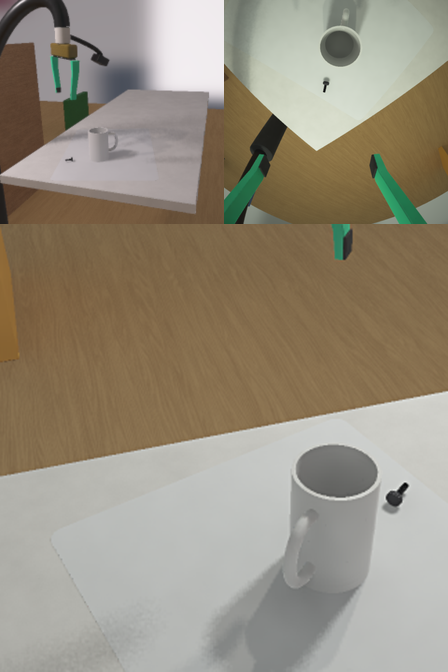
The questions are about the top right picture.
<question>fingertips to the bolt under 30 centimeters? Return a boolean.</question>
<answer>True</answer>
